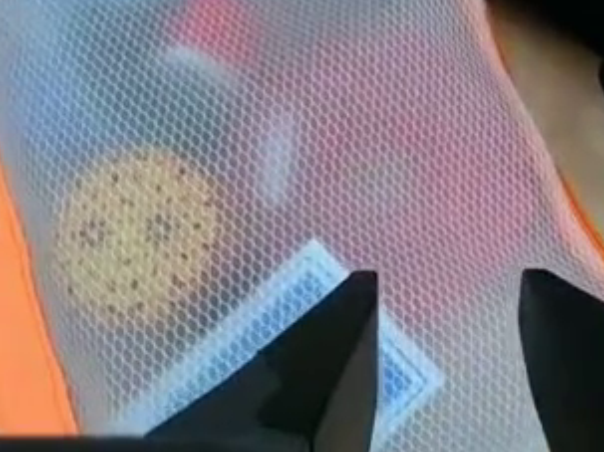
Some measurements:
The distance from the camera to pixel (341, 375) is 2.7 inches.
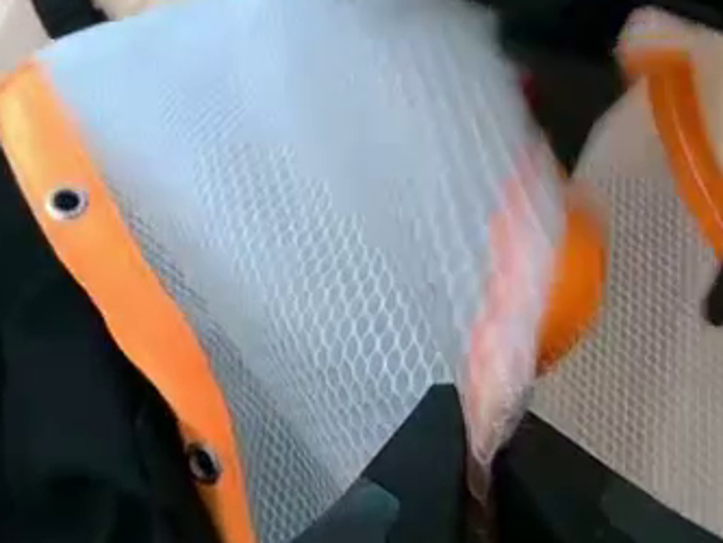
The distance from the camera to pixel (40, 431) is 10.0 inches.
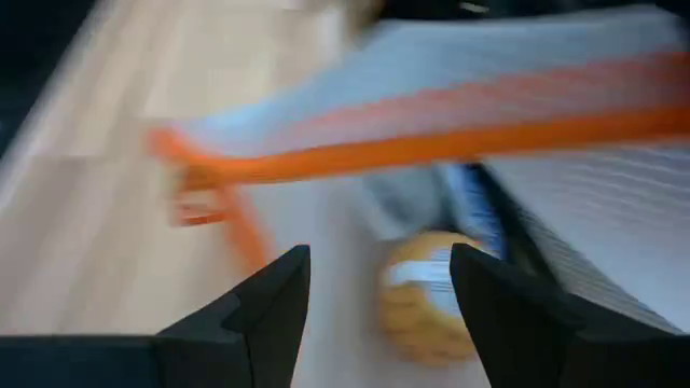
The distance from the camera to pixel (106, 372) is 1.4 inches.
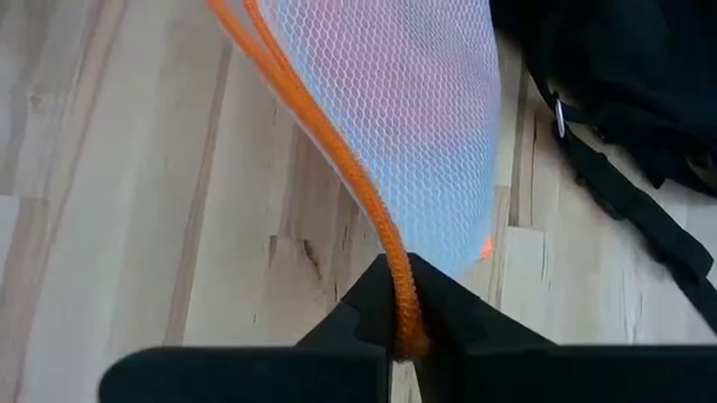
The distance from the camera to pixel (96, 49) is 9.2 inches.
